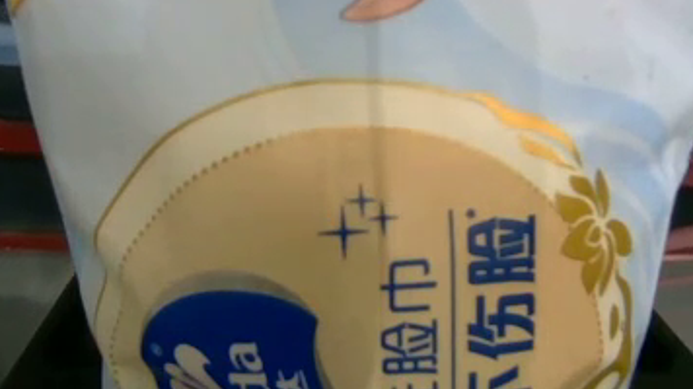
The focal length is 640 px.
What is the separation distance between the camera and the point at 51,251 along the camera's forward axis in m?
1.036

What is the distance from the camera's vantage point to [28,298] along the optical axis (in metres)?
1.015

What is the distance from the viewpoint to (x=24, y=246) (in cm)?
100.1

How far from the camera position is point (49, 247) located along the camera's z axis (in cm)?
101.6

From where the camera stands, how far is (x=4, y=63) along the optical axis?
638mm
